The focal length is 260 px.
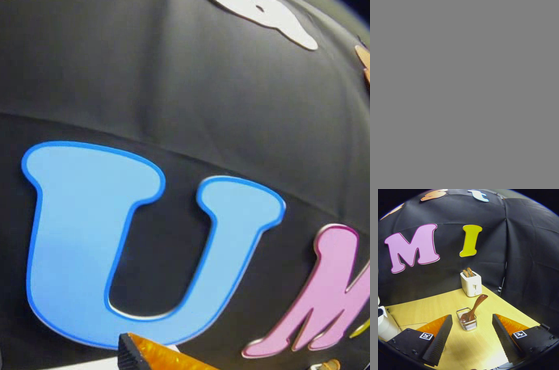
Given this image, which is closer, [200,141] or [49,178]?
[49,178]

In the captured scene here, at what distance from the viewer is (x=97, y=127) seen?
10.72 inches

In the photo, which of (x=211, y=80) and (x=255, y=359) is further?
(x=255, y=359)

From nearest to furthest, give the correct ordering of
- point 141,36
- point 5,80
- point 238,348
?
point 5,80 < point 141,36 < point 238,348

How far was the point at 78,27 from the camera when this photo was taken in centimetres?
26.4

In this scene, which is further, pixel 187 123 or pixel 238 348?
pixel 238 348

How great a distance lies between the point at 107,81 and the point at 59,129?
0.087 m

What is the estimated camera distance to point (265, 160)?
0.326m

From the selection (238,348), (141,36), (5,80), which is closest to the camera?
(5,80)

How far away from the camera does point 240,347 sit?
36.6cm

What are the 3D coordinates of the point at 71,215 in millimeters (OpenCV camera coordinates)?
(-125, 38, 265)

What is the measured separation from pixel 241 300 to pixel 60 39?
0.459m

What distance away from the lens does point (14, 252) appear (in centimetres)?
25.2

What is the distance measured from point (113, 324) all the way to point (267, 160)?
31.3 cm

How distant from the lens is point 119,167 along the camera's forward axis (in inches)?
10.87

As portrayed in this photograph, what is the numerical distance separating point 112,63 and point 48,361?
1.660ft

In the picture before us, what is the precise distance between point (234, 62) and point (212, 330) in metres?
0.422

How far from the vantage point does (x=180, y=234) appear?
302mm

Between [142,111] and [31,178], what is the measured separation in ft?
0.504

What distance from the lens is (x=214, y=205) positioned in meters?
0.308

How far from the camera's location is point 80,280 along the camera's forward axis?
275 mm

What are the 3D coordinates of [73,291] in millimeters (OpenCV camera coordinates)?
(-131, 151, 274)

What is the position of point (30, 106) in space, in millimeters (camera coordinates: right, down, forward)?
(-166, -112, 250)
